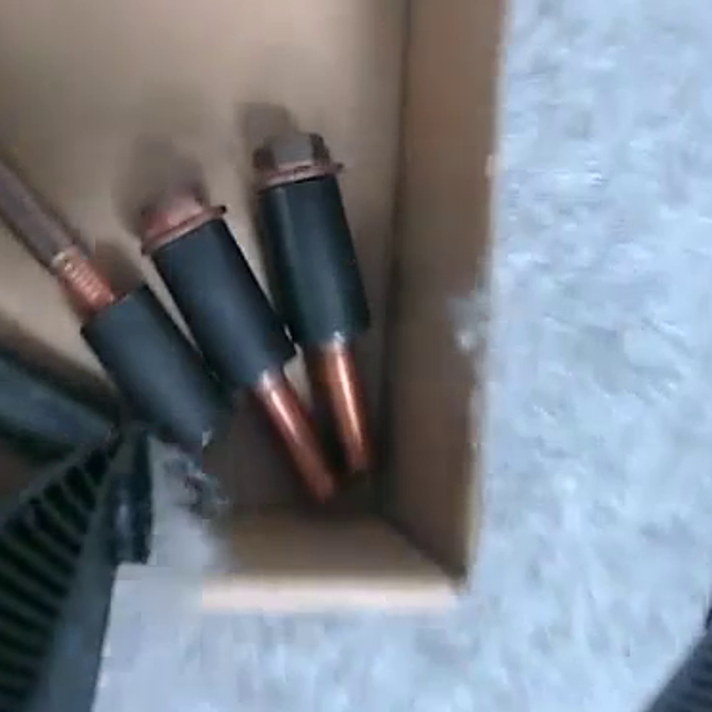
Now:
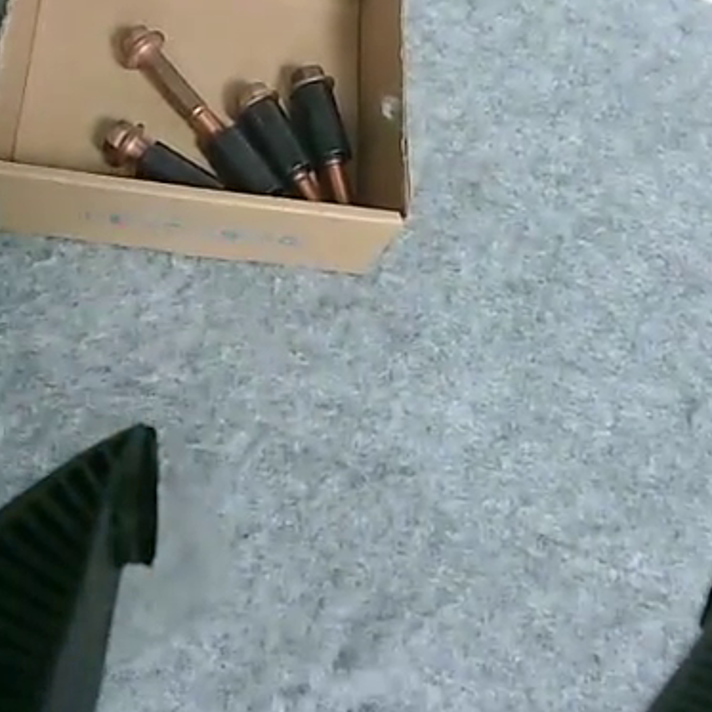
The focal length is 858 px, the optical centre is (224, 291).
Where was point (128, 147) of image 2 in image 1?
out of view
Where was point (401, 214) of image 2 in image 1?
[456, 583]
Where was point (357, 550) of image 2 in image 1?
out of view
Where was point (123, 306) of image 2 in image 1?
out of view
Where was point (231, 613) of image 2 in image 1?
out of view
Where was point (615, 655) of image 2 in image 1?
out of view
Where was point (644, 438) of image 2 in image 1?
out of view
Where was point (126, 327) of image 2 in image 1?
out of view
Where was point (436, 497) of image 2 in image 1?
out of view
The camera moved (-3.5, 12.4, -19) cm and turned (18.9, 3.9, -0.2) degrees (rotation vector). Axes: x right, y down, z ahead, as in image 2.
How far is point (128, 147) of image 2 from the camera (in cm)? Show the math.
Same point in image 1: out of view, so can't triangulate
Estimated depth ≈ 34.3 cm
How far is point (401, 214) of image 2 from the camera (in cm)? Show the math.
Same point in image 1: (456, 583)
Lens distortion: small
Without the rotation = (456, 583) rotated by (-18.9, -3.9, 0.2) degrees = (431, 945)
Parallax in y = 945 - 214 = 731 px
Pixels from centre = 945 - 291 = 654 px
Depth = (focal length * move down - pixels from centre * move ahead) / parallax = (858 * 12.4 - 654 * (-19)) / 731 = (10639.2 - (-12426)) / 731 = 23065.2 / 731 = 31.6 cm
